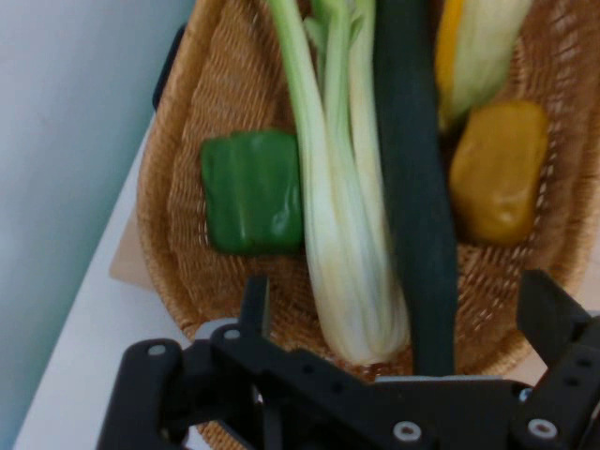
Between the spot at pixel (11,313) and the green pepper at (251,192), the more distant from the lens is the spot at pixel (11,313).
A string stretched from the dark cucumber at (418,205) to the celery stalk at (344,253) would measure 5.1 centimeters.
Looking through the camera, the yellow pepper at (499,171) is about 33.0 centimeters away.
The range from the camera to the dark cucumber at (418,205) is 32.8 centimeters.
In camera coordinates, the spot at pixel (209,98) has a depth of 39.4 centimeters.
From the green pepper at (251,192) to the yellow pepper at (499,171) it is 14.6 centimeters.
